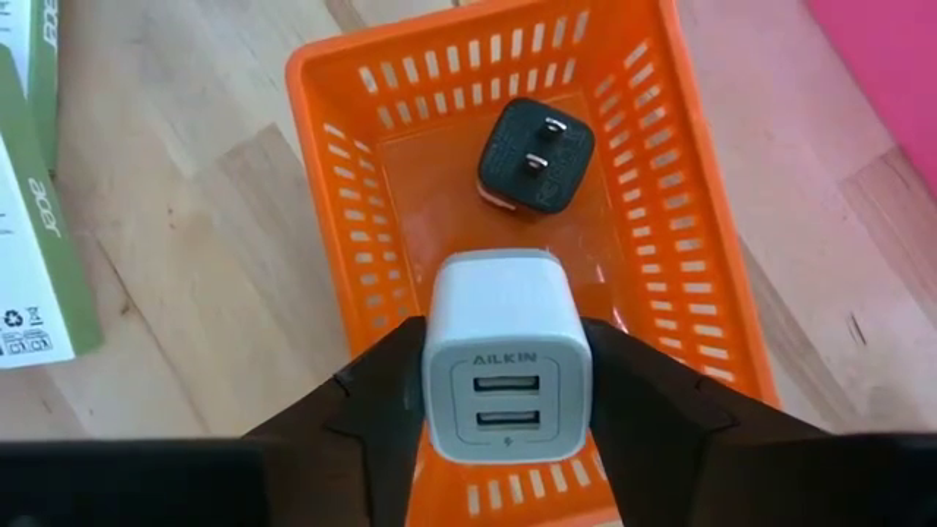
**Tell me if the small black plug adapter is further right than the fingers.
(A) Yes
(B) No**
(A)

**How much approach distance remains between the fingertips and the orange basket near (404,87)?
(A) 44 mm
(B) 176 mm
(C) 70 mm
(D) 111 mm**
(C)

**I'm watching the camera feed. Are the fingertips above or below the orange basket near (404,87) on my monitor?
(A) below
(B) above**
(A)

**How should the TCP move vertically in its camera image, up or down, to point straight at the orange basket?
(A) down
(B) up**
(B)

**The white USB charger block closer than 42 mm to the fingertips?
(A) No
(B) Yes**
(B)

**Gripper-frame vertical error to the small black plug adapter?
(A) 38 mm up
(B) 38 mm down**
(A)

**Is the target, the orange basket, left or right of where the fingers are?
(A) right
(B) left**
(B)

